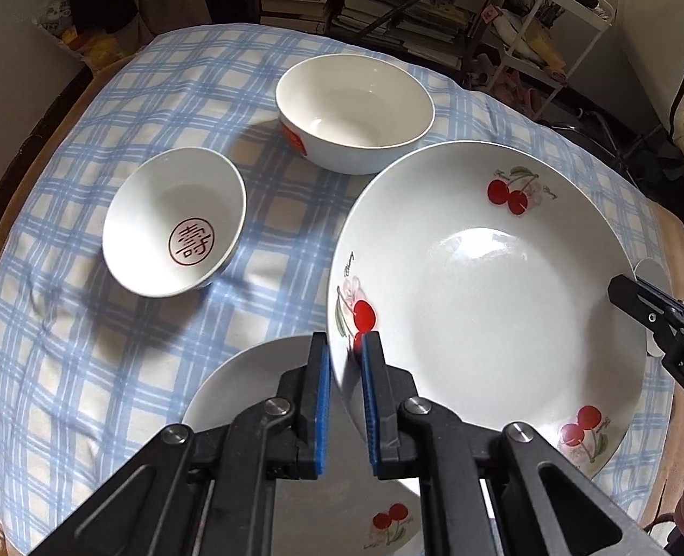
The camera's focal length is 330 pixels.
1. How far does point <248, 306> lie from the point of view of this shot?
23.8 cm.
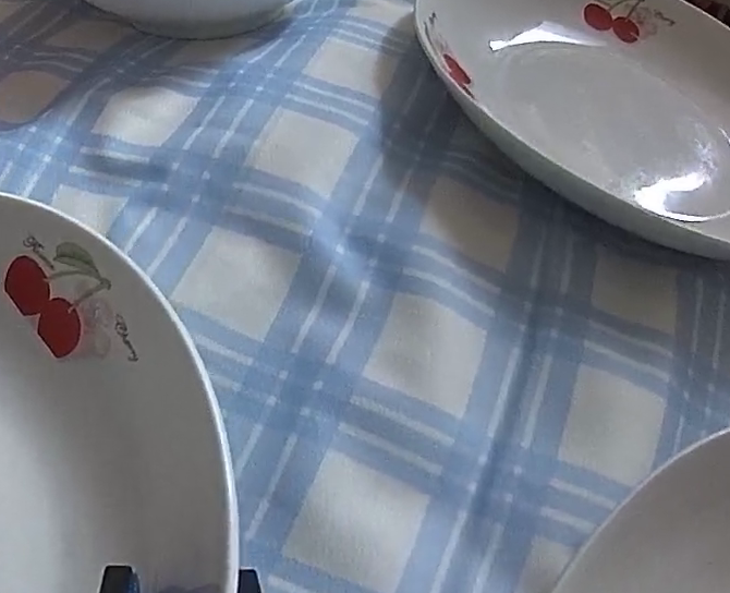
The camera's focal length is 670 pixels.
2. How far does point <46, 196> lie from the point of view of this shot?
19.6 cm.
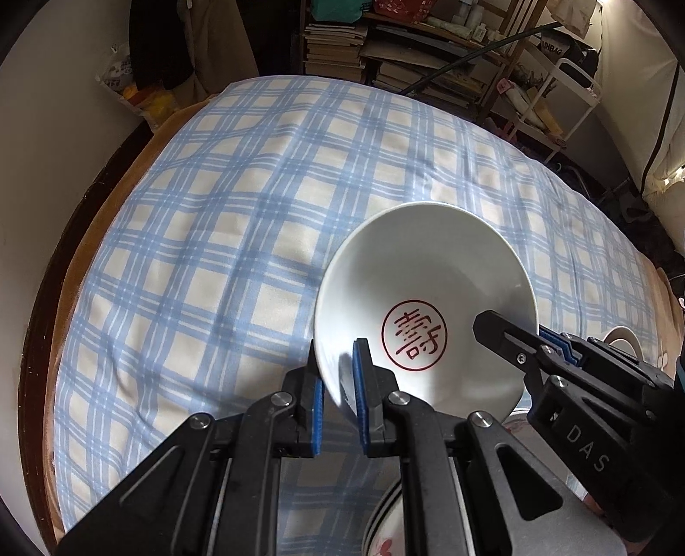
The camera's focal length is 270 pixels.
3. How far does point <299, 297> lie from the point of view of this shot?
18.0 cm.
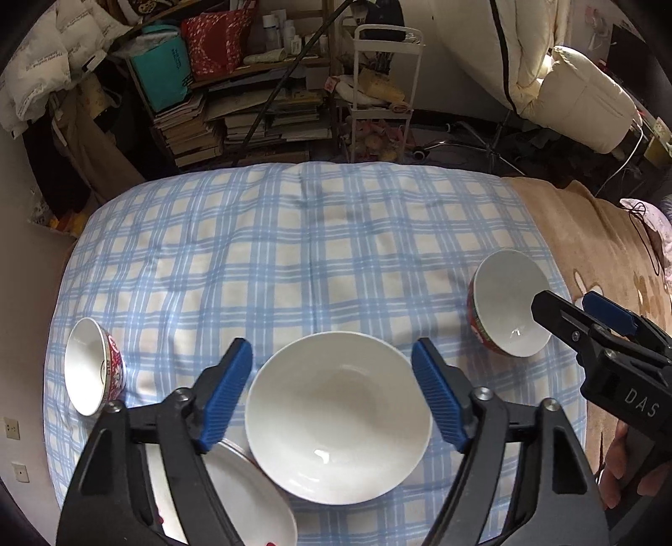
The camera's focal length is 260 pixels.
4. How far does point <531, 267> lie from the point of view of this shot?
22.1 cm.
